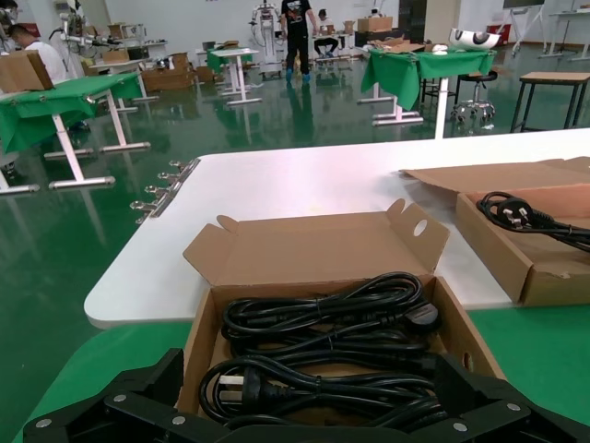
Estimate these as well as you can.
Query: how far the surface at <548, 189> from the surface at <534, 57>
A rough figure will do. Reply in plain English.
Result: It's about 652 centimetres.
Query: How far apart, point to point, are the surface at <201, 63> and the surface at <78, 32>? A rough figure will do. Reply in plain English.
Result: roughly 194 centimetres
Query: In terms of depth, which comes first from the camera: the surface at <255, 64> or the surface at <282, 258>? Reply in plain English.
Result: The surface at <282, 258> sits closer.
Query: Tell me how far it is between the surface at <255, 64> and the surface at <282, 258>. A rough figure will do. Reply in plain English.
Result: Just about 653 centimetres.
